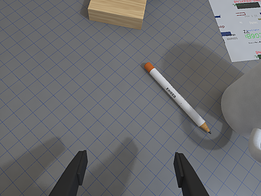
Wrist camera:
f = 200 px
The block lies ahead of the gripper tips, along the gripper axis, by 14.8 centimeters.
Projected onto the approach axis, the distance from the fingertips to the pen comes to 7.9 centimeters.
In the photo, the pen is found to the right of the gripper.
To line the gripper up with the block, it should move 1.7 centimeters left and 8.6 centimeters up.
